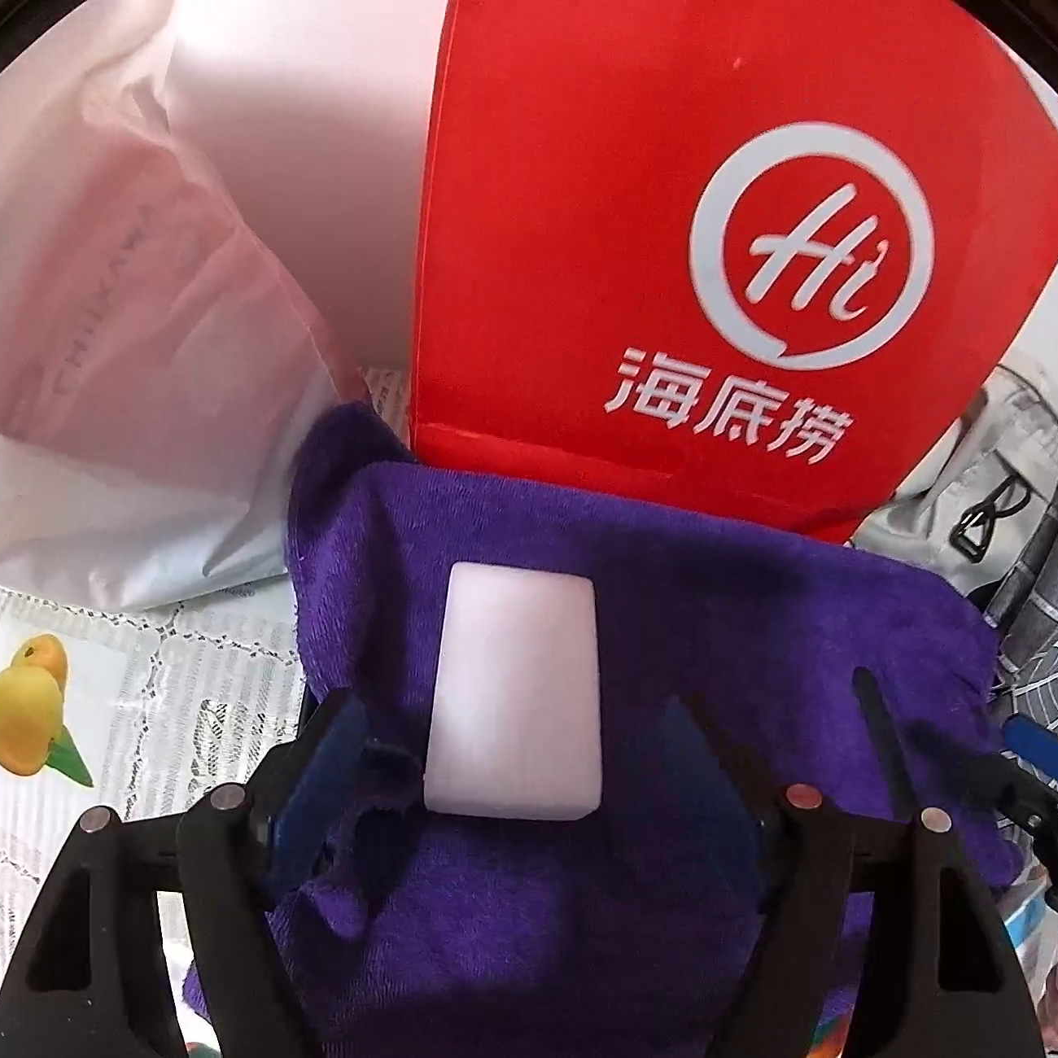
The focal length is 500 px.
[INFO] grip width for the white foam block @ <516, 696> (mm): 49
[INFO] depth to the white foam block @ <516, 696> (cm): 14.3
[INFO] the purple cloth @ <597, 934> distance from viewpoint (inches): 5.3
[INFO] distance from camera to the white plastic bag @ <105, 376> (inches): 3.1
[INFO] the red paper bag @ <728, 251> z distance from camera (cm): 10.9
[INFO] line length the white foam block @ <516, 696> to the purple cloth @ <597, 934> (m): 0.092
